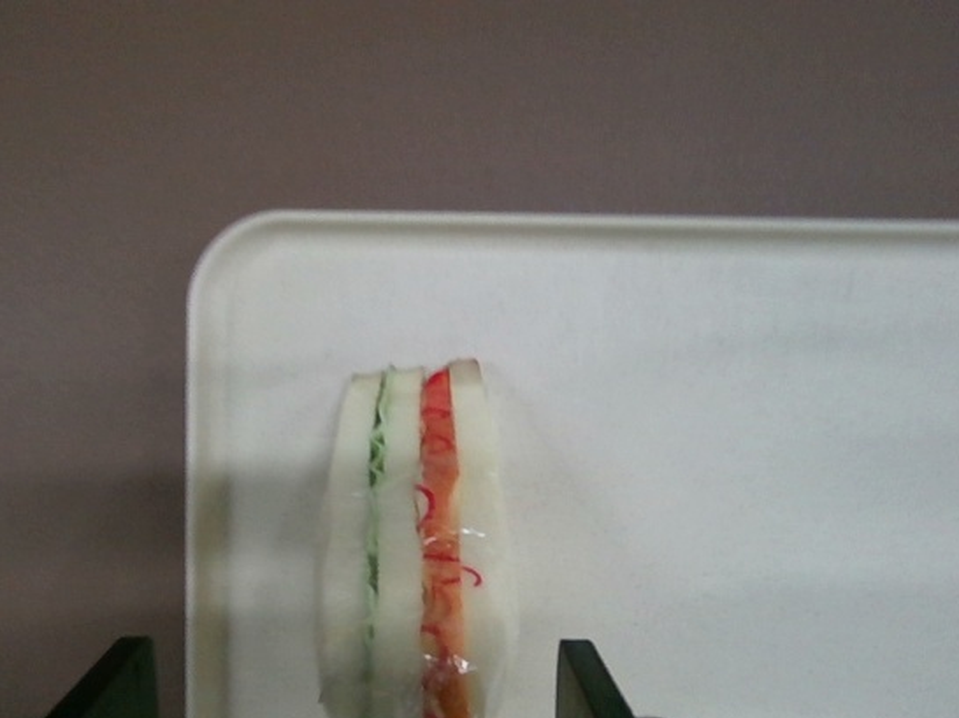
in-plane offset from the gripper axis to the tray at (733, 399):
0.13 meters to the right, 0.05 meters up
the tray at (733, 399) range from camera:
0.24 meters
